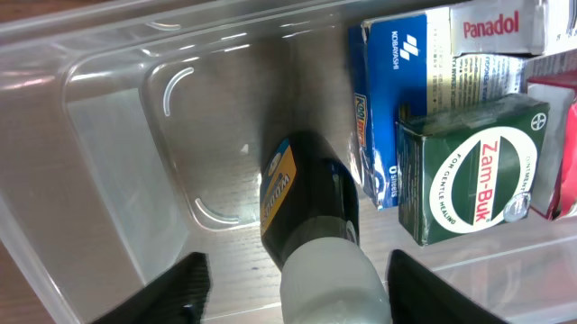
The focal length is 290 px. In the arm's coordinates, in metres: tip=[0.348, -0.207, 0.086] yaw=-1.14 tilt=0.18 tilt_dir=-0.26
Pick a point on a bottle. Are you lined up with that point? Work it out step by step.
Bottle: at (334, 292)
Where the gripper would land: (272, 168)
Error right in the picture ≈ 0.009 m
Error up in the picture ≈ 0.008 m, ignoring height (the point only appears below the landing spot because of the viewpoint)
Picture right, in the arm's axes = (cos(yaw), sin(yaw)) = (cos(-1.14), sin(-1.14)) = (0.418, -0.909)
Picture up, in the arm's axes = (-sin(yaw), cos(yaw)) = (0.909, 0.418)
Move = error right × picture right + error up × picture up = 0.009 × (0.418, -0.909) + 0.008 × (0.909, 0.418) = (0.011, -0.005) m
Goal = tip + move = (0.348, -0.207) + (0.011, -0.005) = (0.359, -0.212) m
Length of the move = √(0.011² + (-0.005)²) = 0.012 m
Lined up (within 0.02 m)? 0.012 < 0.02, so yes
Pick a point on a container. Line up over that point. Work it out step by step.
Container: at (149, 85)
Where the gripper would land: (272, 168)
Error right in the picture ≈ -0.069 m
Error up in the picture ≈ 0.051 m
Picture right, in the arm's axes = (cos(yaw), sin(yaw)) = (cos(-1.14), sin(-1.14)) = (0.418, -0.909)
Picture up, in the arm's axes = (-sin(yaw), cos(yaw)) = (0.909, 0.418)
Move = error right × picture right + error up × picture up = -0.069 × (0.418, -0.909) + 0.051 × (0.909, 0.418) = (0.018, 0.084) m
Goal = tip + move = (0.348, -0.207) + (0.018, 0.084) = (0.366, -0.123) m
Length of the move = √(0.018² + 0.084²) = 0.086 m
Lined up already (within 0.02 m)? 0.086 ≥ 0.02, so no
